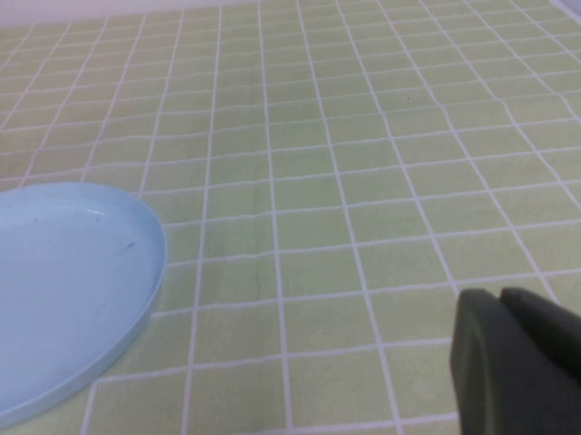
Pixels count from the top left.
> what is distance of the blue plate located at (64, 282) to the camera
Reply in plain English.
Seen from the camera, the blue plate located at (64, 282) lies at a depth of 13.6in.
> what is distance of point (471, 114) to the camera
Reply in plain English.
Seen from the camera, point (471, 114) lies at a depth of 18.3in.
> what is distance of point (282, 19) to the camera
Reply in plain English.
Seen from the camera, point (282, 19) lies at a depth of 26.5in.
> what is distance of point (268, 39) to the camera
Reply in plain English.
Seen from the camera, point (268, 39) lies at a depth of 24.8in.
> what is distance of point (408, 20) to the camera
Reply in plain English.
Seen from the camera, point (408, 20) lies at a depth of 25.1in.
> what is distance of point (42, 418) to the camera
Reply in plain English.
Seen from the camera, point (42, 418) lies at a depth of 10.9in.
